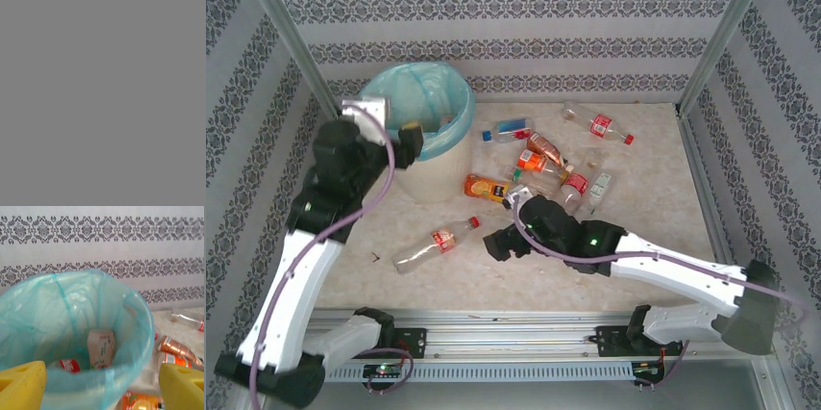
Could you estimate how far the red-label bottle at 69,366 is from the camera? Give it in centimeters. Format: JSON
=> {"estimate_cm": 38.8}
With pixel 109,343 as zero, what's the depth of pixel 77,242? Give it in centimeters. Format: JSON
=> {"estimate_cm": 10.5}
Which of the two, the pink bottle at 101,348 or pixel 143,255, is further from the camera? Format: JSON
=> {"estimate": "pixel 143,255"}
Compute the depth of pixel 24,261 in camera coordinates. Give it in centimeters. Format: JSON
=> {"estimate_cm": 49.6}
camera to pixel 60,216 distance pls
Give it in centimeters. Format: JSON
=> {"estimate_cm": 43.9}
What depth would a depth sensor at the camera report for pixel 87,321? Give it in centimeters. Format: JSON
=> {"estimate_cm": 43.7}
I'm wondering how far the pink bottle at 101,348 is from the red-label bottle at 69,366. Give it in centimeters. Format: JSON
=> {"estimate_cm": 8.5}
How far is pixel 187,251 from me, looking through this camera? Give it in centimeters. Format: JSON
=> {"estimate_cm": 59.2}
